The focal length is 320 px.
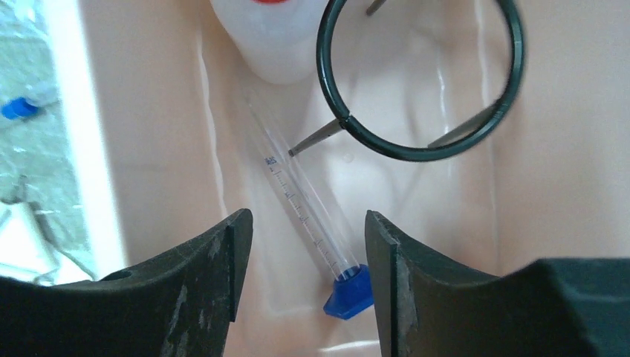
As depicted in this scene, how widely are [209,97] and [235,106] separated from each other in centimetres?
1.9

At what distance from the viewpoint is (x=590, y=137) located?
15.5 centimetres

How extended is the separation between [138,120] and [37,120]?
0.583 feet

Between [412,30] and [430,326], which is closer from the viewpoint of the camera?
[430,326]

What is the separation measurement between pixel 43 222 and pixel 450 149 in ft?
0.95

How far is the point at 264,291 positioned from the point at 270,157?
108 mm

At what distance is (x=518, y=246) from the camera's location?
0.732 ft

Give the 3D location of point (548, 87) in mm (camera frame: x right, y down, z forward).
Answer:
(124, -49, 173)

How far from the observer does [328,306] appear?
23.0 centimetres

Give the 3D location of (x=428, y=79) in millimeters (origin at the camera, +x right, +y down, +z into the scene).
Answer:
(83, -75, 248)

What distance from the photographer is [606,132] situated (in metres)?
0.15

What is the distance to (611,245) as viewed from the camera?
158 millimetres

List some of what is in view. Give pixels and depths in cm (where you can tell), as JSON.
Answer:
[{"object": "blue-based cylinder", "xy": [303, 204], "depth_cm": 24.9}, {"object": "black wire ring", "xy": [324, 52]}]

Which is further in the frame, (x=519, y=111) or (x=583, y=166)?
(x=519, y=111)

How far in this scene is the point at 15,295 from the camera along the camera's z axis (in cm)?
3.8

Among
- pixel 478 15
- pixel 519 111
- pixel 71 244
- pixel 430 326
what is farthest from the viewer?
pixel 71 244

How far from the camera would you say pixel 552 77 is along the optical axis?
0.17 m

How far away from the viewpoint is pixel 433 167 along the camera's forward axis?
0.831ft
